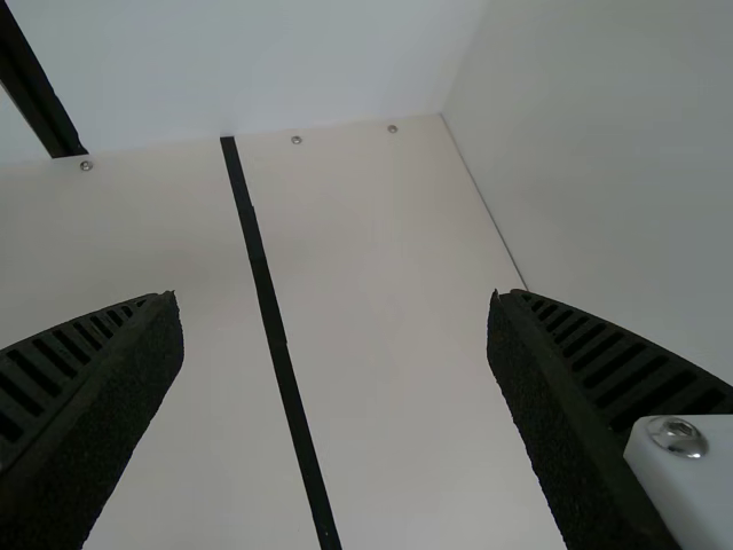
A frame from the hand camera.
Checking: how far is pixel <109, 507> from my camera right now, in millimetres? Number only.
385

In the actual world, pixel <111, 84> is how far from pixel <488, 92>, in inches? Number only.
17.1

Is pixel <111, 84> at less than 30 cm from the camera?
no

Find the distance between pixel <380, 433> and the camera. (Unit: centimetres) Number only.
45.3

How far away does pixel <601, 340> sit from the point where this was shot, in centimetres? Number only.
8.6

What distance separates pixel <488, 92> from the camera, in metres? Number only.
0.563

